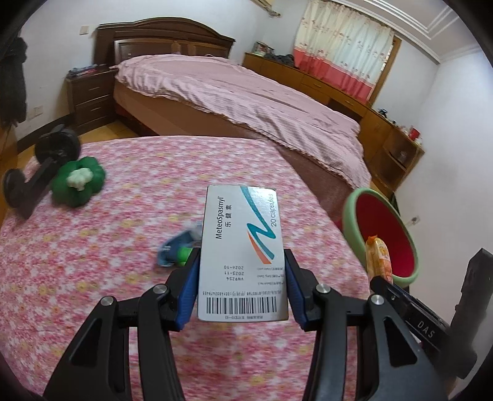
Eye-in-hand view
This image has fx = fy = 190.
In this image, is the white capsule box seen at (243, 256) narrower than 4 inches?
yes
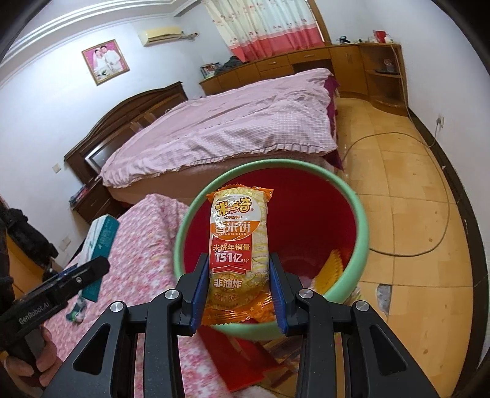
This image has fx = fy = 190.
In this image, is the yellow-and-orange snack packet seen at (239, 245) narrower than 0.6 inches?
no
